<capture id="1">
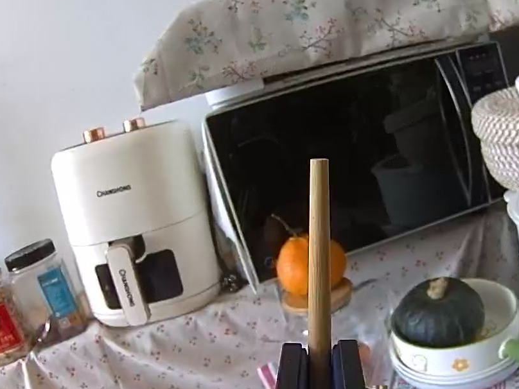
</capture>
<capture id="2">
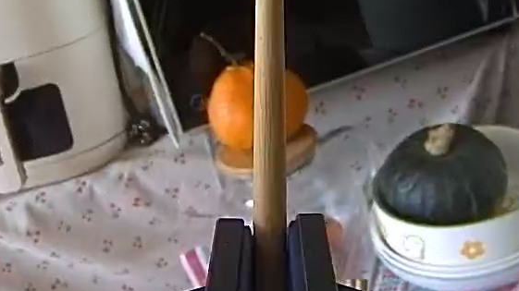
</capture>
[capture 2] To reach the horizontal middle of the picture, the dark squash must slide left.
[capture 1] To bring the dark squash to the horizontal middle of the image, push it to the left.
